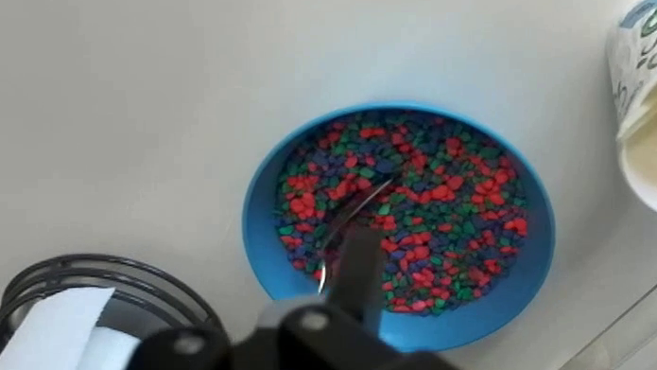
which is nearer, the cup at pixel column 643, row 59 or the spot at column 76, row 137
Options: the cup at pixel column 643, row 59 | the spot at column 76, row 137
the cup at pixel column 643, row 59
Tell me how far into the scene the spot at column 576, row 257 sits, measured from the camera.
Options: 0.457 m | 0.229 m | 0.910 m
0.457 m
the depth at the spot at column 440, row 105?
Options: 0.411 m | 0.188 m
0.411 m
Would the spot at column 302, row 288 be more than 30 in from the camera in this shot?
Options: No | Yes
No
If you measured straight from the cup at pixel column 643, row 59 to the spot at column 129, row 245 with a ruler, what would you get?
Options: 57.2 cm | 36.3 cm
36.3 cm
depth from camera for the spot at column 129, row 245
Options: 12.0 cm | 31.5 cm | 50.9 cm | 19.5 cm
50.9 cm
